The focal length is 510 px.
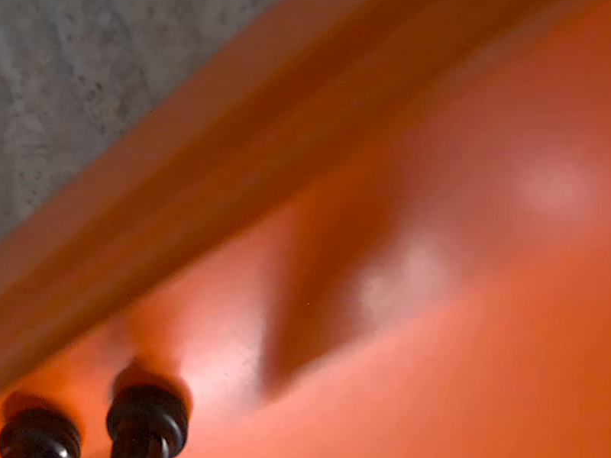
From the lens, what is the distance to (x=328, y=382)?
10.6 cm

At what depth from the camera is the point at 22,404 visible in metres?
0.106

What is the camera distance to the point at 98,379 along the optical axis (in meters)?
0.104

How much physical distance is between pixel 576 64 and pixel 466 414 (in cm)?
6.0

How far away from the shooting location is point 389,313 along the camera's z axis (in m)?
0.099

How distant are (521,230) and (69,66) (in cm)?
7.6

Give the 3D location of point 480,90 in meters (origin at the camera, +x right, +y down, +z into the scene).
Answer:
(0.023, -0.018, 0.083)

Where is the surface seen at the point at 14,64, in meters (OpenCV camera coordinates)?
(-0.048, -0.026, 0.079)

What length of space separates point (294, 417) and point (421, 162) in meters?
0.055

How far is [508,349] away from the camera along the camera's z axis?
0.103 metres

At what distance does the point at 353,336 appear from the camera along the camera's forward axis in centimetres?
10.1

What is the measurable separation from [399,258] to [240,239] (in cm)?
2.6

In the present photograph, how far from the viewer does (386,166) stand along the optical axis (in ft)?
0.286

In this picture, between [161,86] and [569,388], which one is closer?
[161,86]

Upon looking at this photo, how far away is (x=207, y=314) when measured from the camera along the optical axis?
0.098 metres

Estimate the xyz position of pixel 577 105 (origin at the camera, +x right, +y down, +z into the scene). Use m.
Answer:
(0.036, -0.016, 0.085)

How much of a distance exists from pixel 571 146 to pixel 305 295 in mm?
44

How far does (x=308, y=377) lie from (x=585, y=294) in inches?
1.84

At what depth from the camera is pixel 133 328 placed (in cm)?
9.9
